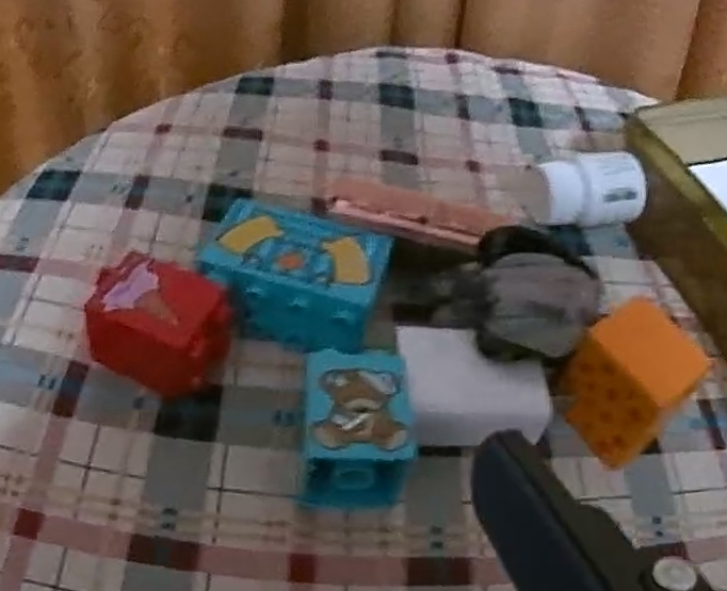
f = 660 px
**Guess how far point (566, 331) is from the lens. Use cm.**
21.5

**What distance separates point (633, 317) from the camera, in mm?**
220

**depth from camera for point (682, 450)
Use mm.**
229

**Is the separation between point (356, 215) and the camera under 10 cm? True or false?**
False.

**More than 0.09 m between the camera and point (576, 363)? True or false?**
True.

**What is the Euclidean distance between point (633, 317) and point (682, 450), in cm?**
6.0

